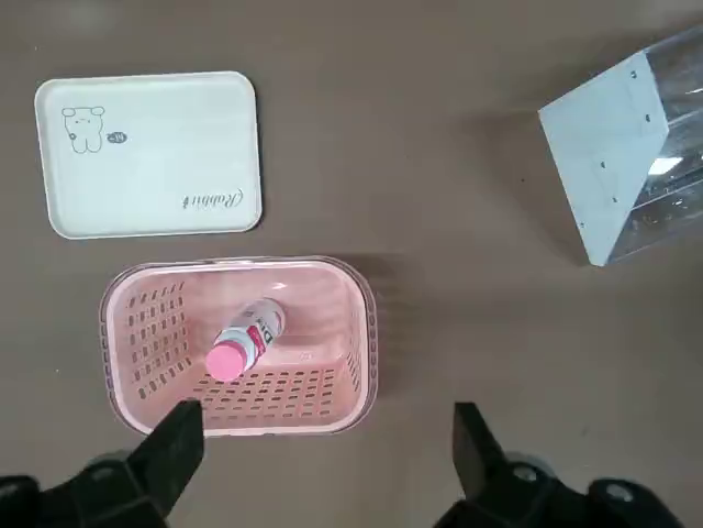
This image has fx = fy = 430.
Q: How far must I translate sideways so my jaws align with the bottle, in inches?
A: Close to 4.4 inches to the left.
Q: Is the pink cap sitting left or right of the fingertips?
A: From what I can see, left.
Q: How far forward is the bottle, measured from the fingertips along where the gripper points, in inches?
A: It's 12.6 inches.
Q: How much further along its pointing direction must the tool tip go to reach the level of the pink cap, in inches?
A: Roughly 10.5 inches ahead of the tips.
